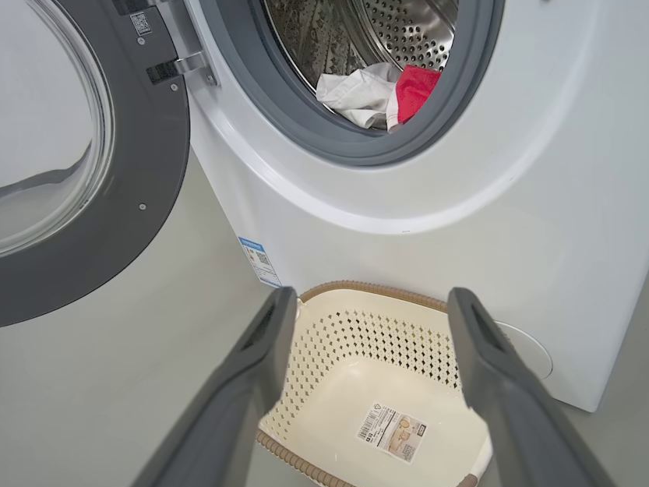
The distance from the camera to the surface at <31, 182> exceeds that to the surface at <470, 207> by 10.0 cm.
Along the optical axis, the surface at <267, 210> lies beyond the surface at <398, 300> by 10.4 cm.
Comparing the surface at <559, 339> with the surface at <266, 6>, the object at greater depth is the surface at <266, 6>.
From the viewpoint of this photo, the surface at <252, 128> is 54.7 cm away.
